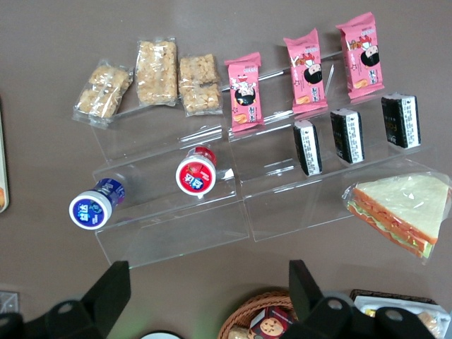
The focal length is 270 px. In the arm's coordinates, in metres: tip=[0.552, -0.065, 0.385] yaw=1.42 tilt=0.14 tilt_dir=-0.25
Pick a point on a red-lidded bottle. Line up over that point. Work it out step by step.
Red-lidded bottle: pixel (195, 174)
Going straight down, the gripper lands at: (227, 144)
Offset right in the picture ≈ -0.040 m
Offset up in the picture ≈ -0.012 m
Picture right, in the arm's axes = (cos(yaw), sin(yaw)) = (cos(1.42), sin(1.42)) = (0.150, 0.989)
Picture up, in the arm's axes = (-sin(yaw), cos(yaw)) = (-0.989, 0.150)
Move = offset right × picture right + offset up × picture up = -0.040 × (0.150, 0.989) + (-0.012) × (-0.989, 0.150) = (0.006, -0.041) m
Goal = tip + move = (0.552, -0.065) + (0.006, -0.041) = (0.558, -0.106) m
Length of the move = √(0.006² + (-0.041)²) = 0.041 m
Already lined up (within 0.02 m)? 0.041 ≥ 0.02, so no
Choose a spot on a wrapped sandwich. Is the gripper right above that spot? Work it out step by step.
Wrapped sandwich: pixel (398, 208)
Going straight down, the gripper lands at: (227, 144)
Offset right in the picture ≈ 0.218 m
Offset up in the picture ≈ -0.049 m
Picture right, in the arm's axes = (cos(yaw), sin(yaw)) = (cos(1.42), sin(1.42)) = (0.150, 0.989)
Picture up, in the arm's axes = (-sin(yaw), cos(yaw)) = (-0.989, 0.150)
Move = offset right × picture right + offset up × picture up = 0.218 × (0.150, 0.989) + (-0.049) × (-0.989, 0.150) = (0.081, 0.208) m
Goal = tip + move = (0.552, -0.065) + (0.081, 0.208) = (0.633, 0.143) m
Length of the move = √(0.081² + 0.208²) = 0.223 m
Lined up (within 0.02 m)? 0.223 ≥ 0.02, so no
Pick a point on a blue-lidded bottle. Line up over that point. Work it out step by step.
Blue-lidded bottle: pixel (92, 210)
Going straight down, the gripper lands at: (227, 144)
Offset right in the picture ≈ -0.191 m
Offset up in the picture ≈ -0.060 m
Picture right, in the arm's axes = (cos(yaw), sin(yaw)) = (cos(1.42), sin(1.42)) = (0.150, 0.989)
Picture up, in the arm's axes = (-sin(yaw), cos(yaw)) = (-0.989, 0.150)
Move = offset right × picture right + offset up × picture up = -0.191 × (0.150, 0.989) + (-0.060) × (-0.989, 0.150) = (0.031, -0.198) m
Goal = tip + move = (0.552, -0.065) + (0.031, -0.198) = (0.583, -0.263) m
Length of the move = √(0.031² + (-0.198)²) = 0.200 m
Already lined up (within 0.02 m)? 0.200 ≥ 0.02, so no
